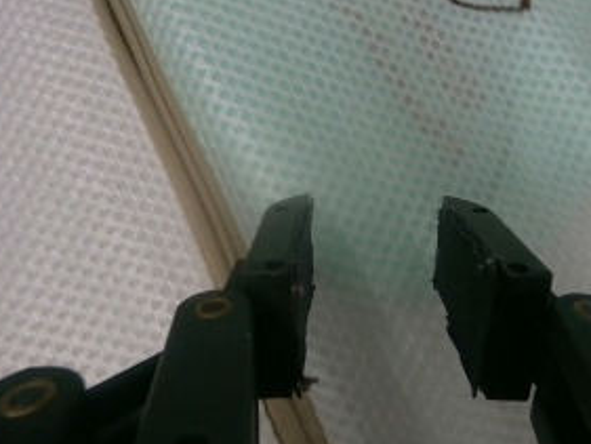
| depth of the spot at pixel (x=571, y=133) | 14.2 centimeters |
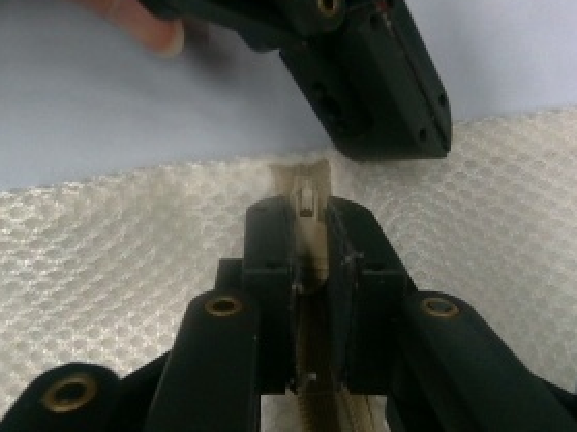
| depth of the spot at pixel (x=536, y=46) | 14.2 centimeters |
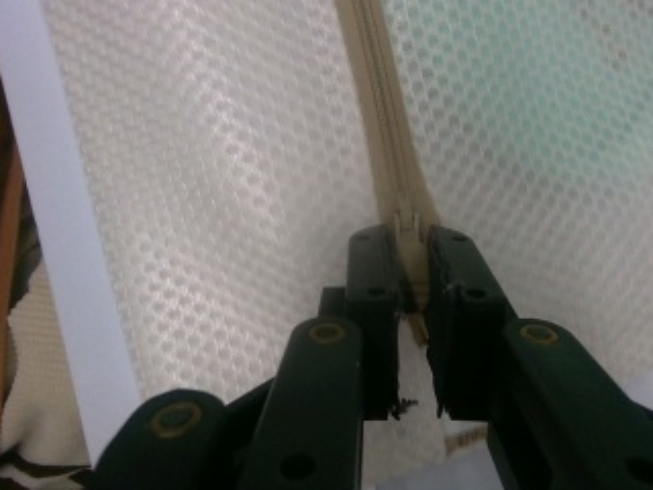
| depth of the spot at pixel (x=460, y=145) | 13.0 centimeters |
